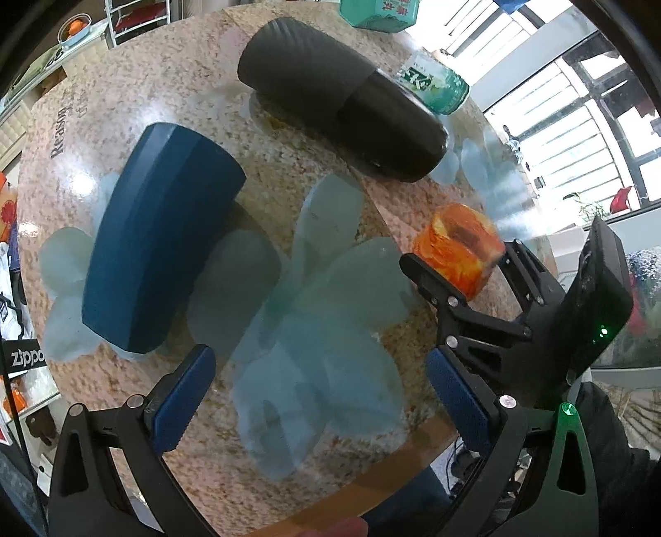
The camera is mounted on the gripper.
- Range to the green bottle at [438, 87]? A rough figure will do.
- 209 mm
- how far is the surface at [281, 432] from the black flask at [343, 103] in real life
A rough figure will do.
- 240 mm
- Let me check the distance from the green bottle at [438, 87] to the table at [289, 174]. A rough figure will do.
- 207 mm
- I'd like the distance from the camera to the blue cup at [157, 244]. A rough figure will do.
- 101 mm
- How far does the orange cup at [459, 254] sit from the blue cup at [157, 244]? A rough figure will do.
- 175 mm
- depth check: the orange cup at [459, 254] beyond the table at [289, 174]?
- nope
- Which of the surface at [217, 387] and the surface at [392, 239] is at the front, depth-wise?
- the surface at [217, 387]
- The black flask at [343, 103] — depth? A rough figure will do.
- 148 mm
